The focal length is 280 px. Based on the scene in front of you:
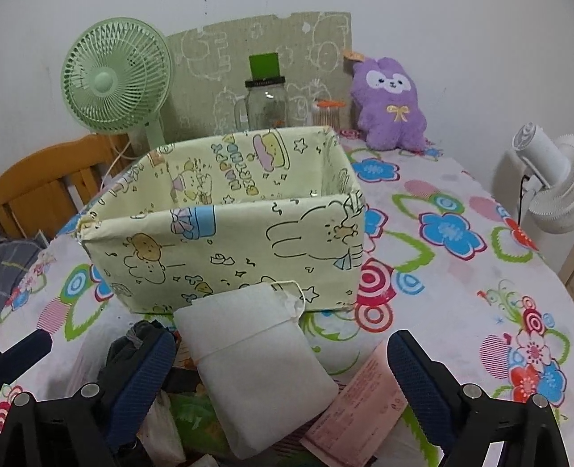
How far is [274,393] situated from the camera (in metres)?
0.121

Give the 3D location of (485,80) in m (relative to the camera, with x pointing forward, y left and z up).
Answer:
(0.477, -0.496, 0.398)

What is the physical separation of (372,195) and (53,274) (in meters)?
0.442

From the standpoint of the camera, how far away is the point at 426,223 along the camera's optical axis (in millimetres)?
280

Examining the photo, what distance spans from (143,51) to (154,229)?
35.4 centimetres

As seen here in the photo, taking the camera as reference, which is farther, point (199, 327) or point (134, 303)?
point (134, 303)

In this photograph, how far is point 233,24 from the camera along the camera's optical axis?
457mm

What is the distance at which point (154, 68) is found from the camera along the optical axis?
1.110 ft

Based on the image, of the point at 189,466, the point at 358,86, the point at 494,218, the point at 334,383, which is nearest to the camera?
the point at 189,466

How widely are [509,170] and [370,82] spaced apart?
53.4 cm

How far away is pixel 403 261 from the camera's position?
0.775ft

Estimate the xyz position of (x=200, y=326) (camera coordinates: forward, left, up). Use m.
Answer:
(0.134, 0.045, -0.048)

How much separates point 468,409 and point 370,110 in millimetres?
500

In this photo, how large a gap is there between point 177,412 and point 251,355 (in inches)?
2.34

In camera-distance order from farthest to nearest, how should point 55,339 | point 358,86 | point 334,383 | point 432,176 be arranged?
point 358,86
point 432,176
point 55,339
point 334,383

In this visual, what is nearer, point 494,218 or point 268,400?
point 268,400

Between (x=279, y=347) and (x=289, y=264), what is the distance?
0.051 m

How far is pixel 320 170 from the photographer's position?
28.3cm

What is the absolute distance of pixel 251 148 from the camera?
0.272 metres

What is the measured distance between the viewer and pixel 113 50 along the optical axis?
291mm

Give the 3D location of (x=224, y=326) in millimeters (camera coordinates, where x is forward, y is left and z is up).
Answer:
(136, 33, -49)

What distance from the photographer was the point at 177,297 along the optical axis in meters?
0.188

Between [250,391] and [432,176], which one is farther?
[432,176]
